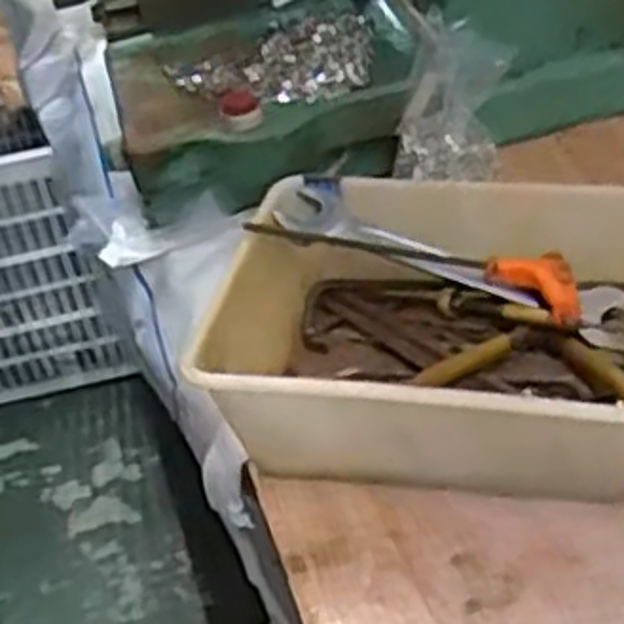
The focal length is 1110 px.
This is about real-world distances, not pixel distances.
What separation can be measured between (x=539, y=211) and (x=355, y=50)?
20.4 cm

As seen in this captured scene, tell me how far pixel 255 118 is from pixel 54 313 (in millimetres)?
1059

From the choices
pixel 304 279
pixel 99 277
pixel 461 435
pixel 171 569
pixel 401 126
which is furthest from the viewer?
pixel 99 277

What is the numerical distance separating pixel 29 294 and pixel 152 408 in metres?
0.237

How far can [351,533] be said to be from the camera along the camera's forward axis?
1.561 ft

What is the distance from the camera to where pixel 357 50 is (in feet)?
2.212

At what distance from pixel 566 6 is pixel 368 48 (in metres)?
0.123

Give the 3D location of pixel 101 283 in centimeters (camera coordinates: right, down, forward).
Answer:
(-28.7, -4.2, 157.6)

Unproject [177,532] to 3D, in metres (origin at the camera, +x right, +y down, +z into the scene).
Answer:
(-0.164, 0.270, 1.457)

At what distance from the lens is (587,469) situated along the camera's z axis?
44.7 cm

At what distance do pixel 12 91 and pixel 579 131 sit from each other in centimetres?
129.6

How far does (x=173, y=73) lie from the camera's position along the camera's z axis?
2.238 ft

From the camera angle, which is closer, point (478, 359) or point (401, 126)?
point (478, 359)

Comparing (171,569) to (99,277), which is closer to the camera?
(171,569)

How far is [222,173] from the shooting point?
24.13 inches

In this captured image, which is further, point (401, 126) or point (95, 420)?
point (95, 420)

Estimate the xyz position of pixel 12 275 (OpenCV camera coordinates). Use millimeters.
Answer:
(-397, -52, 1541)

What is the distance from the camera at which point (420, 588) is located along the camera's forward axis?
44.9 cm

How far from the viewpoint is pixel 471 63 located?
595 millimetres

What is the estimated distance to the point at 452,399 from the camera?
43.0cm

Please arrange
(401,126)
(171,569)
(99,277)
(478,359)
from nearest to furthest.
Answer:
(478,359), (401,126), (171,569), (99,277)

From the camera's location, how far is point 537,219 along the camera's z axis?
526mm

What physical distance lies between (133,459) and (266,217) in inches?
41.44
